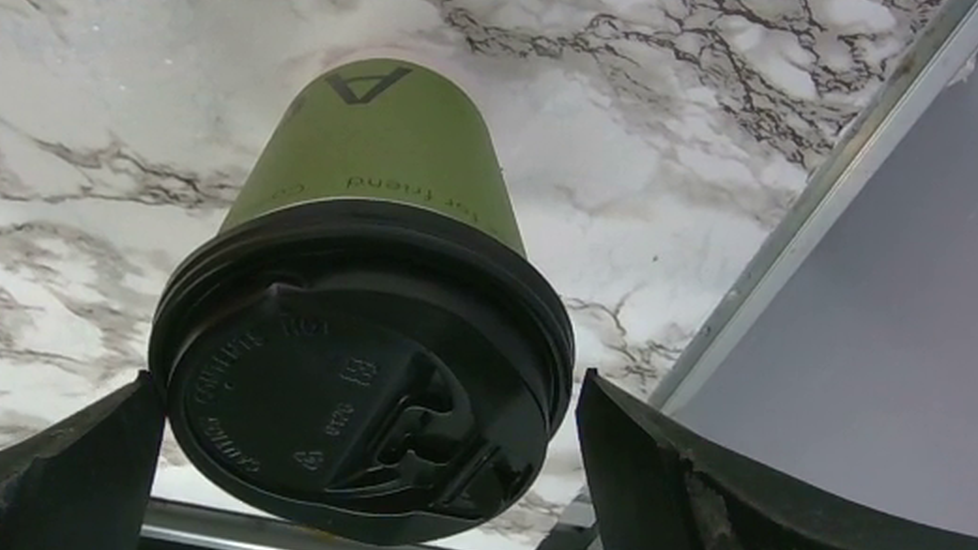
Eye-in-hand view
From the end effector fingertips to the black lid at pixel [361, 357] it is 15 millimetres.
